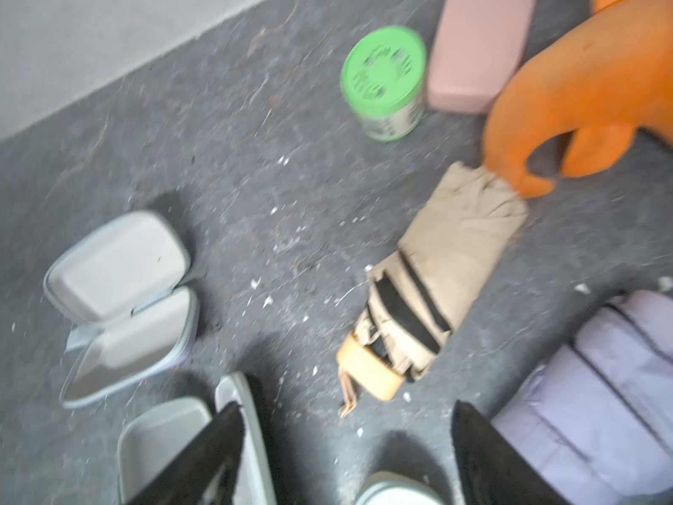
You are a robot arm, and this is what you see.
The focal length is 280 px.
Suppose the green-lidded jar got nudged directly away from the orange plush toy. Would it move to the left or right in the image? Answer: left
To tow the orange plush toy farther from the green-lidded jar, which way should the robot drag it, right or left? Answer: right
